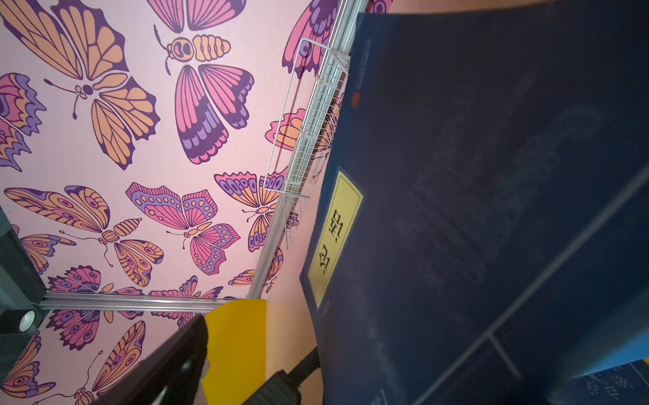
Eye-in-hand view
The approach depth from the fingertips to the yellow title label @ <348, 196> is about 5.8 cm.
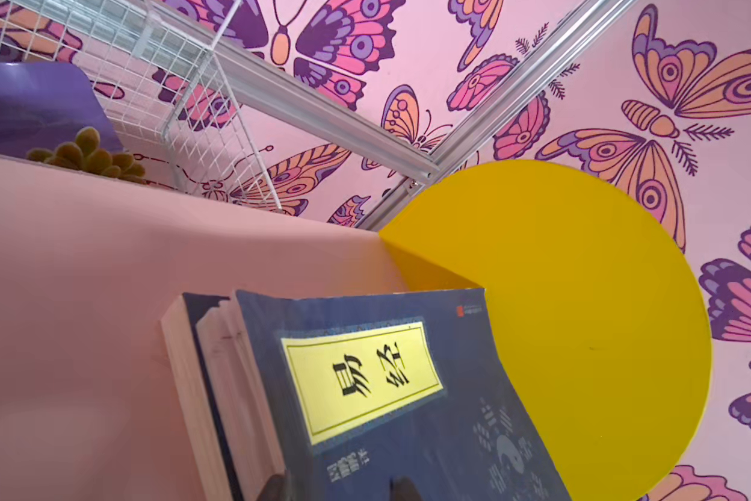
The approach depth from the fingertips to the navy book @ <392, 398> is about 4.9 cm.
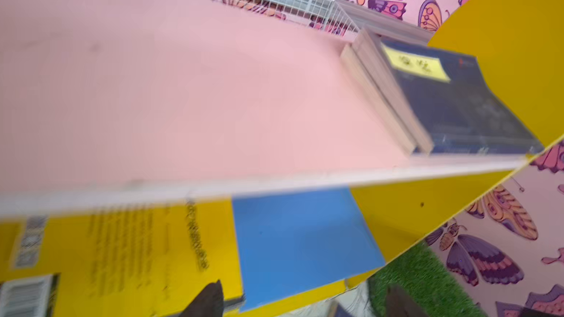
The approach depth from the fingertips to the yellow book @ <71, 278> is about 8.4 cm.
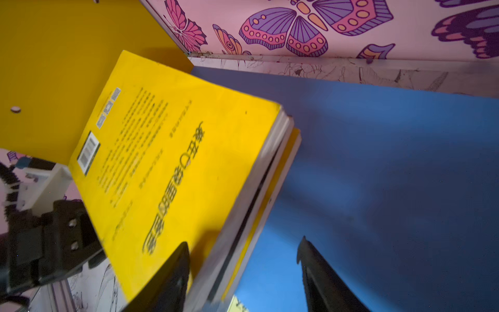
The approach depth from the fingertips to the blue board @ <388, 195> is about 3.5 cm.
